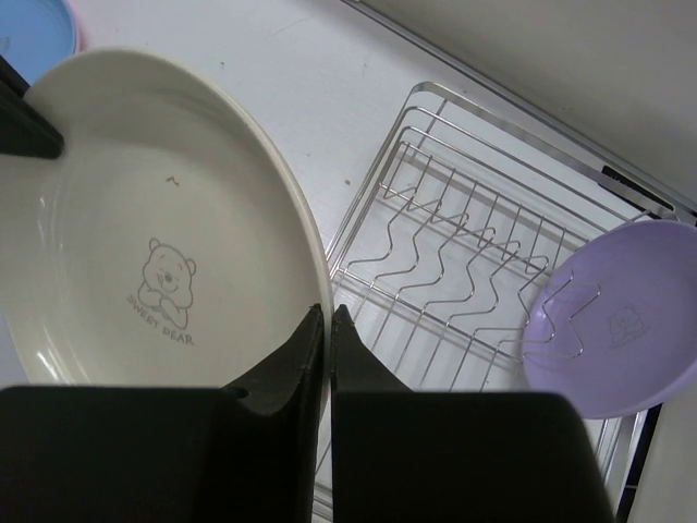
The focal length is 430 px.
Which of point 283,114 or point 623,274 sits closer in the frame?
point 623,274

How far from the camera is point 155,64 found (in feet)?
0.516

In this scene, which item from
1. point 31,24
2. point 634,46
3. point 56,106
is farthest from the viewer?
point 31,24

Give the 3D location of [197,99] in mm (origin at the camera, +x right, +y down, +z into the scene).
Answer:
(-58, -64, 161)

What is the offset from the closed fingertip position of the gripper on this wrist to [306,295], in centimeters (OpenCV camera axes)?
(-1.0, -0.6, 1.4)

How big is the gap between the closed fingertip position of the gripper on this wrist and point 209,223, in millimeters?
72

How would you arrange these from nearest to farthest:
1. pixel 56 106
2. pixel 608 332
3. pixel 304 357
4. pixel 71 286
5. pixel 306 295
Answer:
pixel 304 357 → pixel 306 295 → pixel 56 106 → pixel 71 286 → pixel 608 332

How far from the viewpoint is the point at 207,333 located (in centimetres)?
19.3

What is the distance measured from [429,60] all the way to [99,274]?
485 mm

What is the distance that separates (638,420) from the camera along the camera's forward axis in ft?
1.629

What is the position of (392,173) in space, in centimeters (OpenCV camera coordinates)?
(5.1, -11.0, 50.1)

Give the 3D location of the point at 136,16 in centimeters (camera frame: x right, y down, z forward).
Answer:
(-25.1, -29.7, 49.9)

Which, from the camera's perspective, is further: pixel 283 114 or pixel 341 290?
pixel 283 114

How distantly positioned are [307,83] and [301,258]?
16.37 inches

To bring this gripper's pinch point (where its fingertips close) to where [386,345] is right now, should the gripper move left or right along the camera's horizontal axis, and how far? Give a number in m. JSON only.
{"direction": "right", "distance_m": 0.046}

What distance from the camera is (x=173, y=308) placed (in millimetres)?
199

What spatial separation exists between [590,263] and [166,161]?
426mm

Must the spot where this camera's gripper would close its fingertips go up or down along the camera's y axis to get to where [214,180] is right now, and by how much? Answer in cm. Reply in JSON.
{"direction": "up", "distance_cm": 5.3}

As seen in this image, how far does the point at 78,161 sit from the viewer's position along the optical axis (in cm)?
20.4

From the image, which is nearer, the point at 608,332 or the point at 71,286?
the point at 71,286

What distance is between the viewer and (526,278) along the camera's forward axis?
19.50 inches

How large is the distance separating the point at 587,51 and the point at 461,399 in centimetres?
56.2

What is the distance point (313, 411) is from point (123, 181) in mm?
195

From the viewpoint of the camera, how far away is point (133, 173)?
194 mm

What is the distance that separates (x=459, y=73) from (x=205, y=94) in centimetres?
47.6

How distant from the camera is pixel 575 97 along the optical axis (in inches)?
20.55

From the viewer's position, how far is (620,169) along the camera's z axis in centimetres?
55.8
